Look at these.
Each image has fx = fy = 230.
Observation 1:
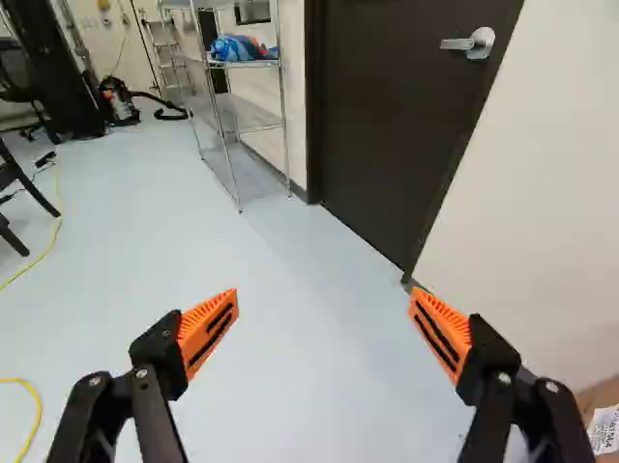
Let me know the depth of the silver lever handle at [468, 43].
roughly 58.9 centimeters
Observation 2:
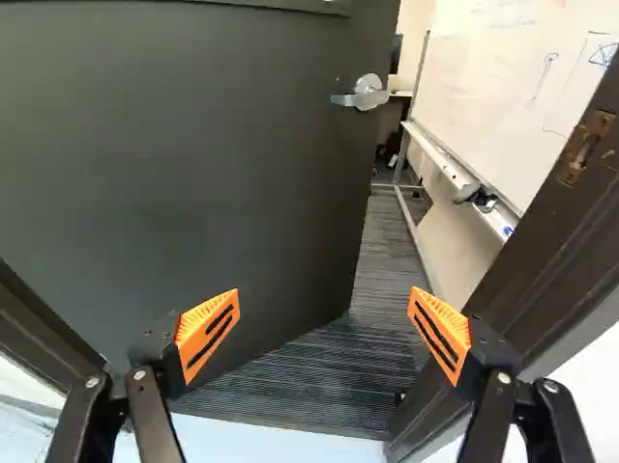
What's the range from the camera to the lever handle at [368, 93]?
roughly 54.4 centimeters
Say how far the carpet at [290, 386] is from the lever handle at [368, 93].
roughly 105.2 centimeters
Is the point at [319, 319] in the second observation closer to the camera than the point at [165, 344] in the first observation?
no
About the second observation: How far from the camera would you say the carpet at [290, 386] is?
roughly 94.4 centimeters
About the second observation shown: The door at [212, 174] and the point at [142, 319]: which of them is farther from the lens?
the point at [142, 319]
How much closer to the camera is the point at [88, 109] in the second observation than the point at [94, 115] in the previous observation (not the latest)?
234.8 centimeters
